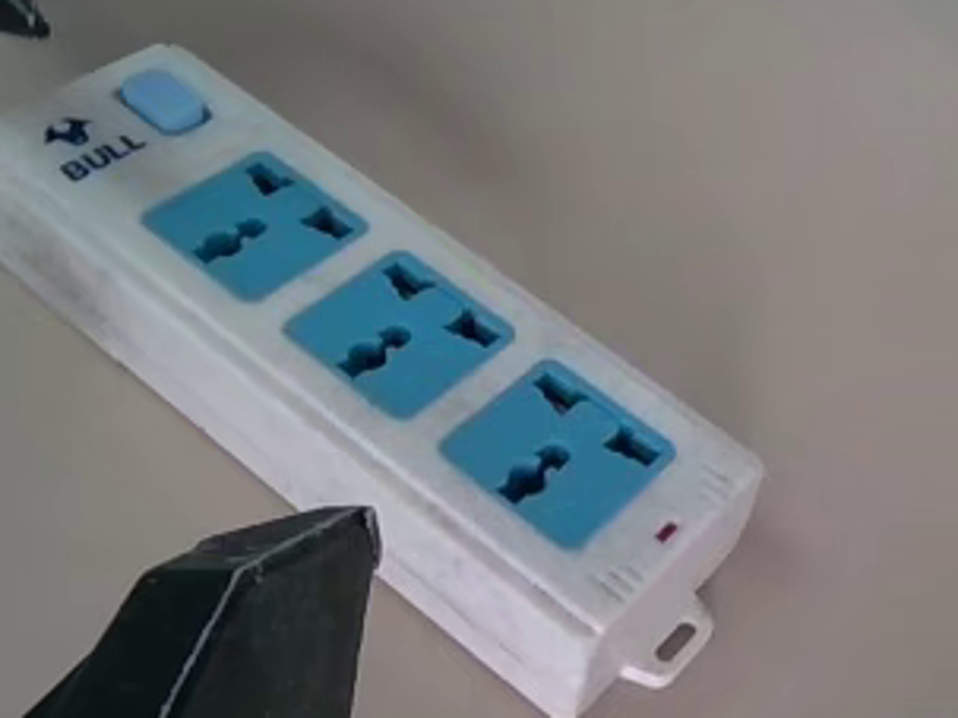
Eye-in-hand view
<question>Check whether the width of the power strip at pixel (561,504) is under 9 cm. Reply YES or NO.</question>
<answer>YES.</answer>
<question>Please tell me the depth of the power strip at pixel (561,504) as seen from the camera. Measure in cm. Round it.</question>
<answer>24 cm.</answer>
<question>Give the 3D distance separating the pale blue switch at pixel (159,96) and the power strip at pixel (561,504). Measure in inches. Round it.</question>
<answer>5 in.</answer>
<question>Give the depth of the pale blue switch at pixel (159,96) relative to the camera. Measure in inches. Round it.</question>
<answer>11 in.</answer>
